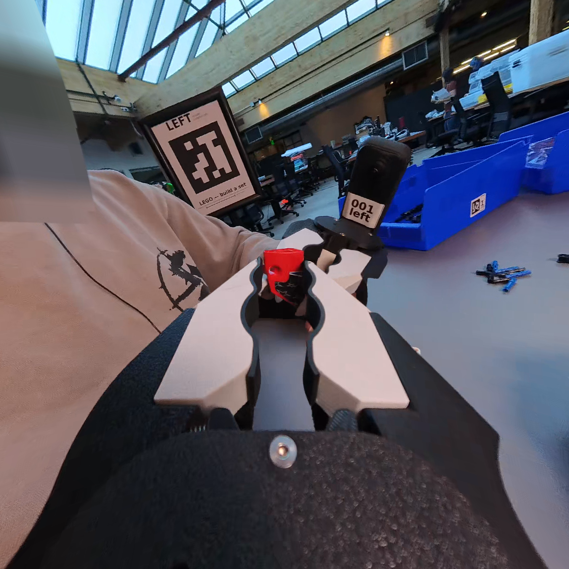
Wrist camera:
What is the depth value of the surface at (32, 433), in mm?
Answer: That's 152 mm.
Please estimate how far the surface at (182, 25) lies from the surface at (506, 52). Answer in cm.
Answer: My estimate is 622.3 cm.
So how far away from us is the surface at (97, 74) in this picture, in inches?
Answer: Depth: 177.7 in.
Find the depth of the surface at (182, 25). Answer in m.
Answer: Close to 4.105 m.
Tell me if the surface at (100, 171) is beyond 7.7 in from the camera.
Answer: yes
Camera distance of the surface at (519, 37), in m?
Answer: It's 4.699 m away.
